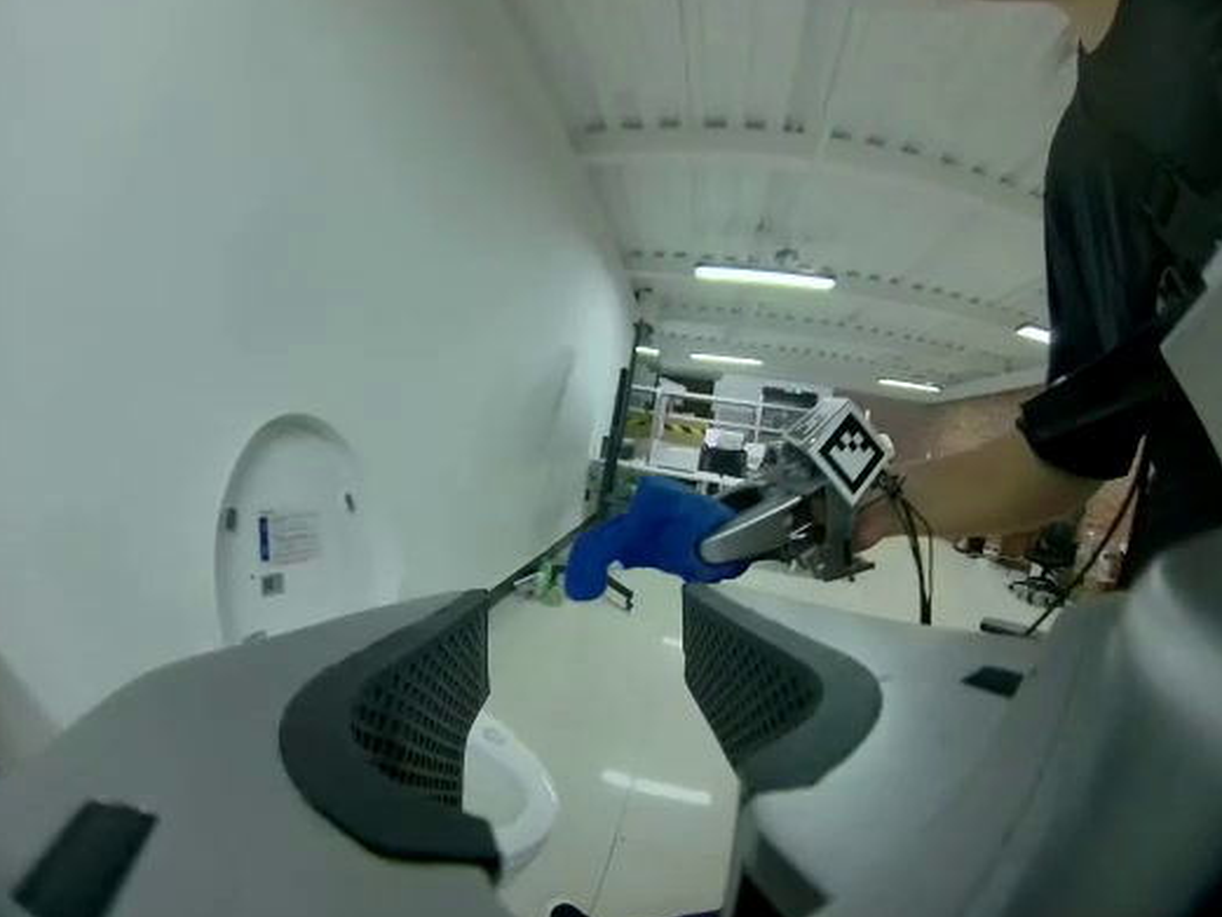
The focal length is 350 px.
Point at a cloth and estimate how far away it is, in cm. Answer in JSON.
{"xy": [639, 531], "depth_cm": 30.0}
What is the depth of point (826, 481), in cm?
26.7
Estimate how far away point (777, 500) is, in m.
0.281
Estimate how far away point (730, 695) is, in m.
0.069
